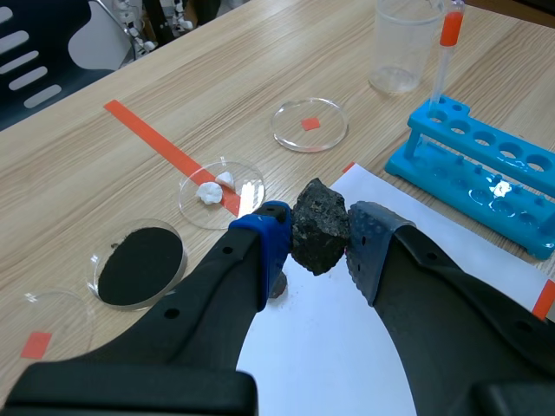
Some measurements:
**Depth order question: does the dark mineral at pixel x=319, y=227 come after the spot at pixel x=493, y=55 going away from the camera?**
No.

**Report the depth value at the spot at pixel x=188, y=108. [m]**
I'd estimate 0.434 m.

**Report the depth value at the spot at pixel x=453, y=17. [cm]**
Its depth is about 24.1 cm.

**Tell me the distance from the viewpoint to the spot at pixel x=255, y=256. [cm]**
The spot at pixel x=255, y=256 sits about 10.8 cm away.

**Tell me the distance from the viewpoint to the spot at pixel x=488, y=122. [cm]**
The spot at pixel x=488, y=122 sits about 39.2 cm away.

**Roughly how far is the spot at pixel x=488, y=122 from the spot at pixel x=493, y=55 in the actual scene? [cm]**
Somewhere around 14.7 cm.

